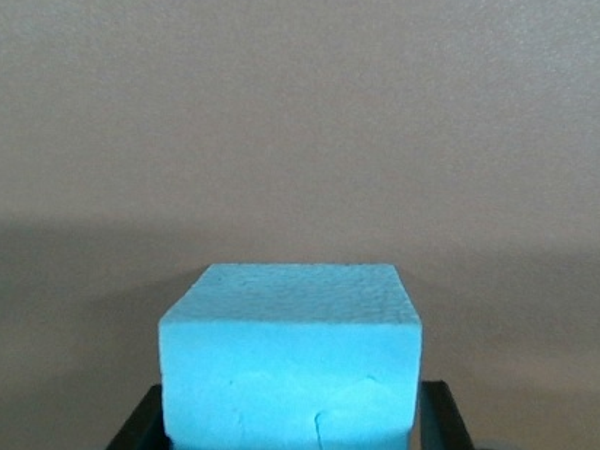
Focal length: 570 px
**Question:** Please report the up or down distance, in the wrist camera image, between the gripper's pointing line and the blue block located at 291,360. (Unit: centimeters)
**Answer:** 2.8 centimetres up

